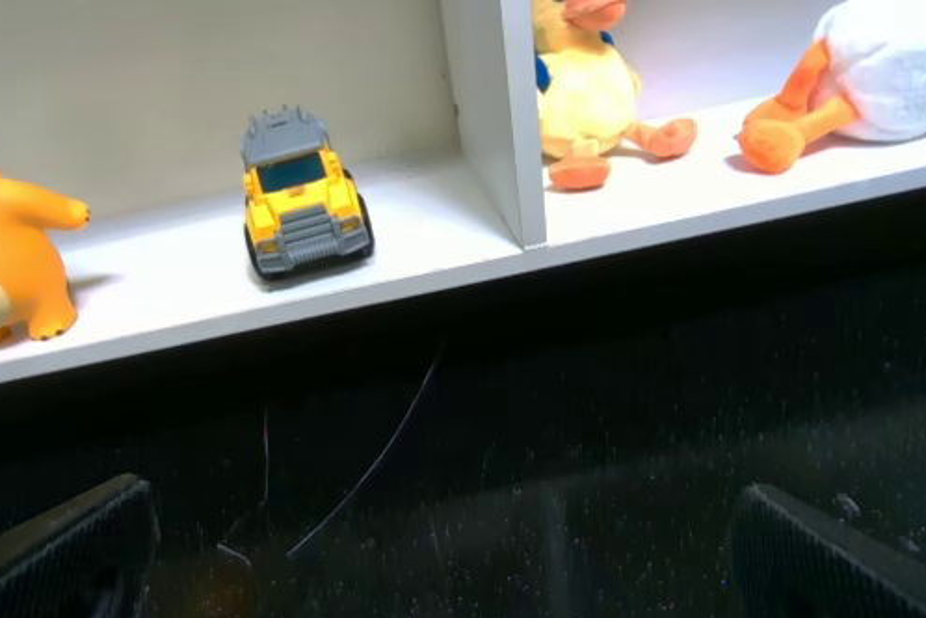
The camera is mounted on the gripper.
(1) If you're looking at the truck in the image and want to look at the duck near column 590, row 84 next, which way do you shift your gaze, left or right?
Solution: right
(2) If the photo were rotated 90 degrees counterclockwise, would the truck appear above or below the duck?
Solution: below
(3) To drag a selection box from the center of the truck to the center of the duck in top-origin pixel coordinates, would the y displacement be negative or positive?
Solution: negative
